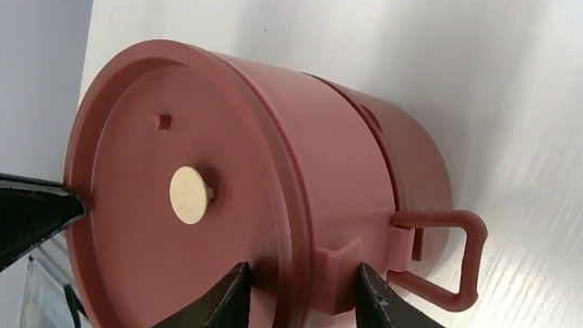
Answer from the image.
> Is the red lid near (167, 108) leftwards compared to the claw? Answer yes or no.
Yes
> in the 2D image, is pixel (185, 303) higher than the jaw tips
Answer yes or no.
No
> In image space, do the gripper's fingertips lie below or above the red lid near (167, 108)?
Below
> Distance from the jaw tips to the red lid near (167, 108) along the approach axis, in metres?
0.06
